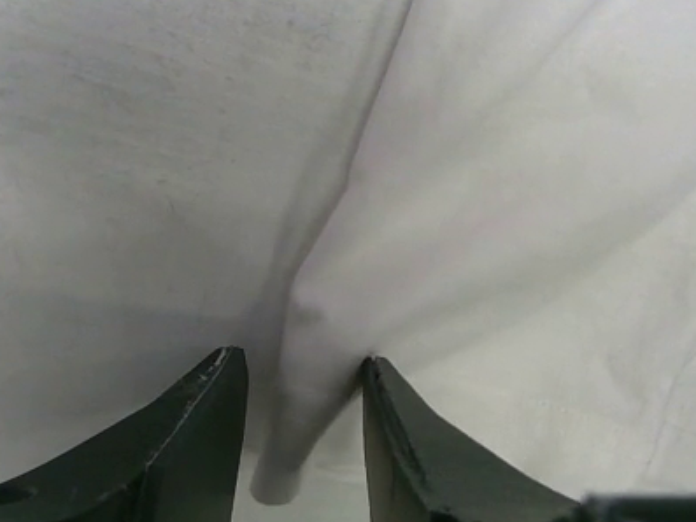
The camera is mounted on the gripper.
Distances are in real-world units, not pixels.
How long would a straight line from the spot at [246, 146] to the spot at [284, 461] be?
7.7 cm
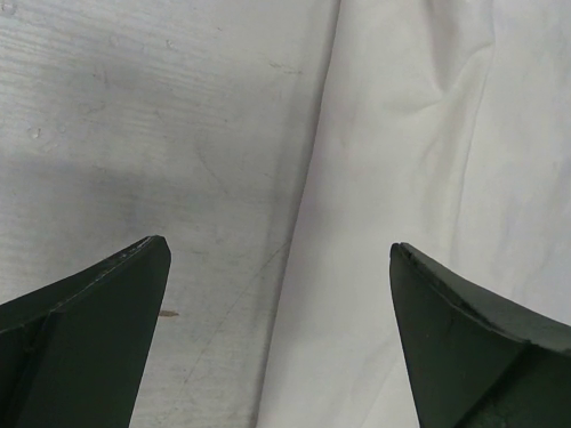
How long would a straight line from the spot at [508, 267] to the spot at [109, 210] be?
24.3 cm
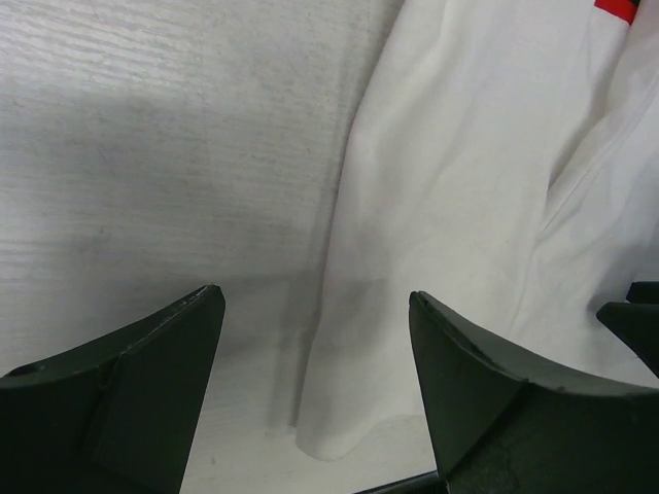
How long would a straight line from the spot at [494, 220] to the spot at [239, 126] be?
13.4 cm
